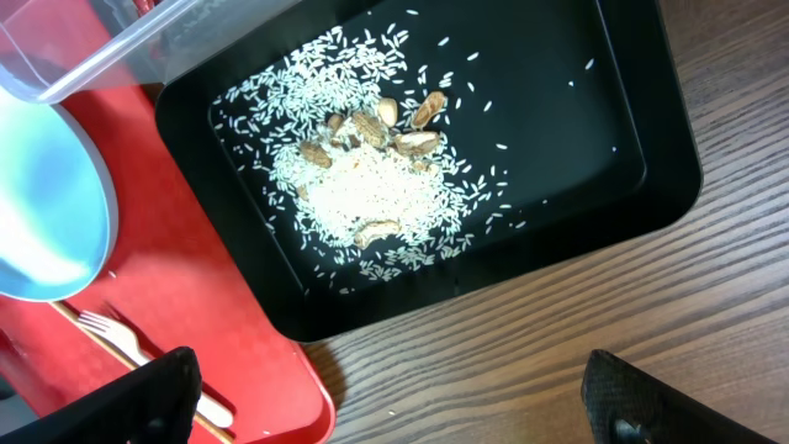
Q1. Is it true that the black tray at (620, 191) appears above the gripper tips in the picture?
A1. Yes

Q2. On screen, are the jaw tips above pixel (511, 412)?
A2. Yes

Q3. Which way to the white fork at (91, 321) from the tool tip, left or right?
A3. Left

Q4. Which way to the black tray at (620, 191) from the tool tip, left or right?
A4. Right

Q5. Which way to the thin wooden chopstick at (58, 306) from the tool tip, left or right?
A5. Left

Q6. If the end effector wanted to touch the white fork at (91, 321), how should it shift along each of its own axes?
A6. Left 25.9 cm; down 15.0 cm; forward 20.1 cm

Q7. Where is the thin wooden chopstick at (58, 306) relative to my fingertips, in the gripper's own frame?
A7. Left 28.9 cm; down 13.8 cm; forward 20.7 cm

